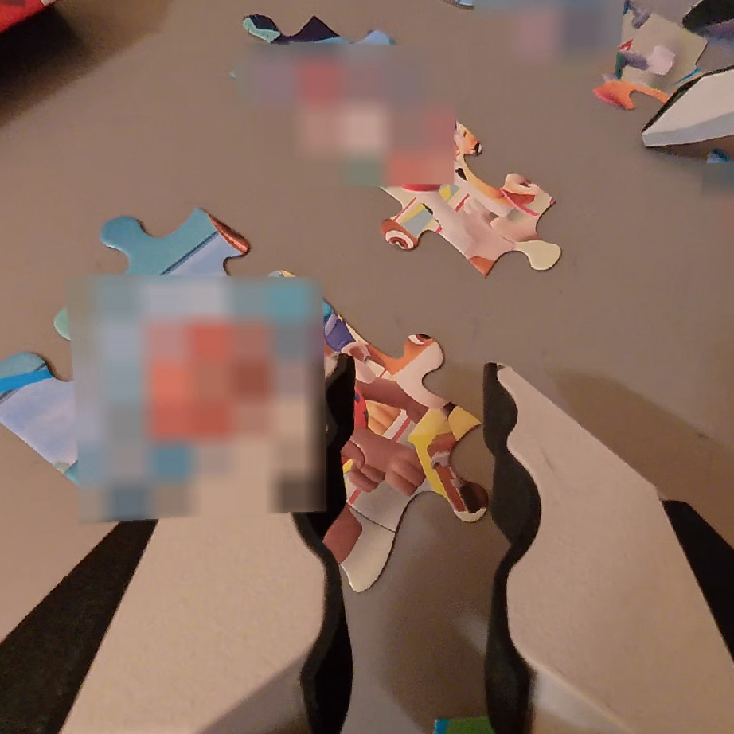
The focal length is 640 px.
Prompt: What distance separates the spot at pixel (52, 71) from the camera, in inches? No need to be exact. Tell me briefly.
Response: Looking through the camera, the spot at pixel (52, 71) is about 10 inches away.

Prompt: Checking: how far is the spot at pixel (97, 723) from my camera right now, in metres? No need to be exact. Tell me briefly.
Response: The camera is separated from the spot at pixel (97, 723) by 0.06 metres.

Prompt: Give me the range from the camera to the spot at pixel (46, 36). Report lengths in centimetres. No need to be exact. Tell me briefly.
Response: In camera coordinates, the spot at pixel (46, 36) has a depth of 25 centimetres.

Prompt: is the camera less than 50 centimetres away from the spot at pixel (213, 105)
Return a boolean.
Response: true

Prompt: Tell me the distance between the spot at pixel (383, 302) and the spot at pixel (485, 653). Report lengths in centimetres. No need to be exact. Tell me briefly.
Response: The spot at pixel (383, 302) and the spot at pixel (485, 653) are 11 centimetres apart.

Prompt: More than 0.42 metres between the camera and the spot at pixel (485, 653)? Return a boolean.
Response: false

